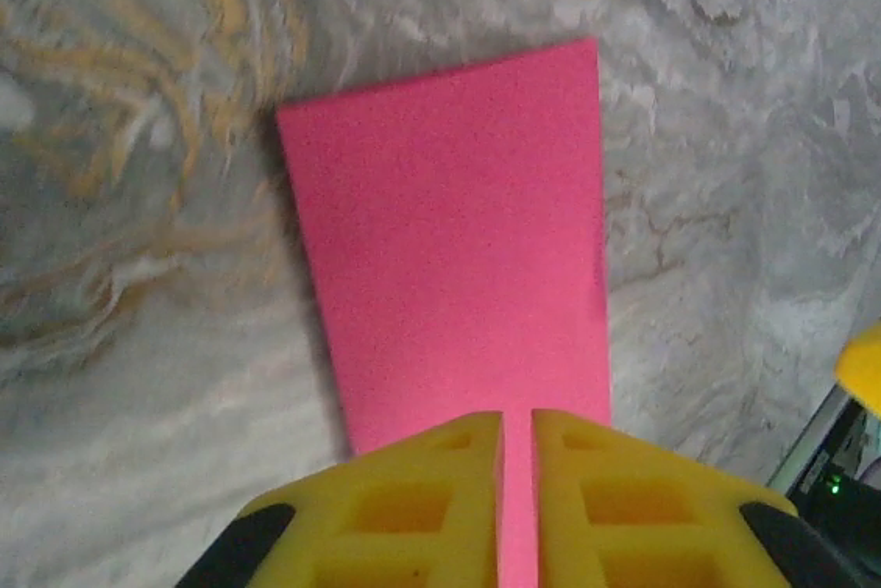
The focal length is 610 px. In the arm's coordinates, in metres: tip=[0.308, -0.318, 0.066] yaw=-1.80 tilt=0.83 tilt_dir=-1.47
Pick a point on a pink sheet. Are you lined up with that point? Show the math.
Pink sheet: at (448, 189)
Where the gripper would land if it went straight down: (353, 356)
Gap right in the picture: about 0.027 m
Gap up in the picture: about 0.031 m
Picture right, in the arm's axes = (cos(yaw), sin(yaw)) = (cos(-1.80), sin(-1.80)) = (-0.227, -0.974)
Picture up, in the arm's axes = (-sin(yaw), cos(yaw)) = (0.974, -0.227)
Move = gap right * picture right + gap up * picture up = 0.027 * (-0.227, -0.974) + 0.031 * (0.974, -0.227) = (0.024, -0.033) m
New position = tip + move = (0.308, -0.318) + (0.024, -0.033) = (0.332, -0.351) m
Length of the move = sqrt(0.024^2 + (-0.033)^2) = 0.041 m
Lined up (within 0.02 m)? 0.041 >= 0.02, so no
